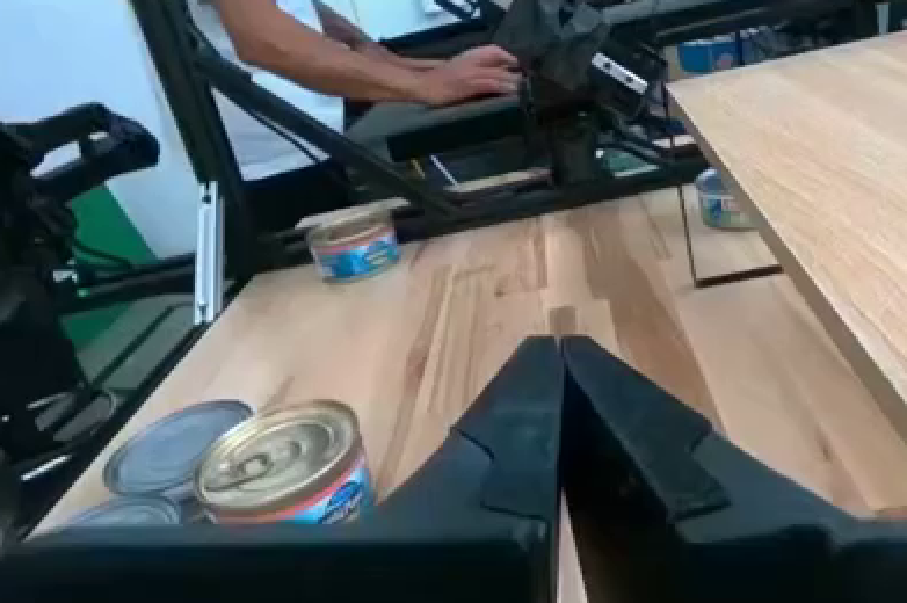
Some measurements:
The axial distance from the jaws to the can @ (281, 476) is 20.3 cm.
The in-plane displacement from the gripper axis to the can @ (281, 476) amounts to 11.3 cm to the left and 17.8 cm down.
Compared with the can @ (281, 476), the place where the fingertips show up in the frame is higher.
